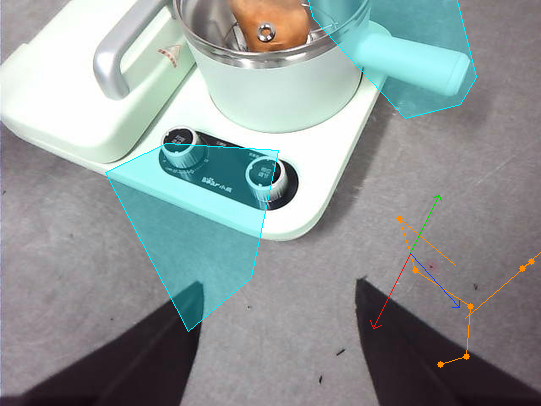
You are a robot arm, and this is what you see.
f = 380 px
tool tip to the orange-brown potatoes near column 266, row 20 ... 249 mm.
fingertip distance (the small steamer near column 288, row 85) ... 209 mm.
